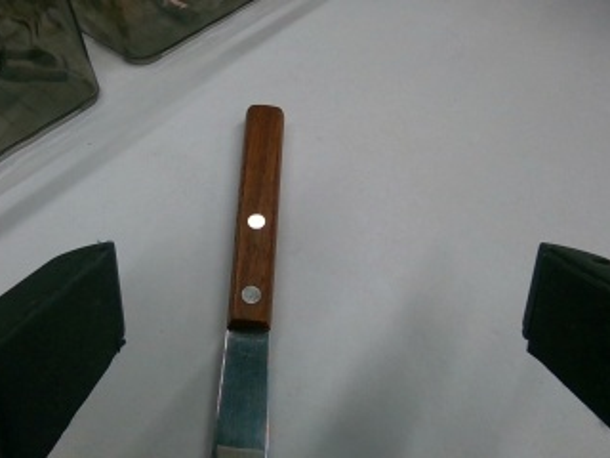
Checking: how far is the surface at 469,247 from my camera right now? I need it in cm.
About 16.0 cm.
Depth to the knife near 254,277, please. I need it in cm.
Maybe 13.0 cm.
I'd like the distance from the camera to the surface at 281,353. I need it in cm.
Depth: 12.8 cm.
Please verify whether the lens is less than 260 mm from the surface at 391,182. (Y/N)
Y
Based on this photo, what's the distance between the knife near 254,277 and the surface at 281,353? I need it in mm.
Straight line: 25 mm.
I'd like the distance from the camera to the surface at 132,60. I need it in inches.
The depth is 7.8 in.
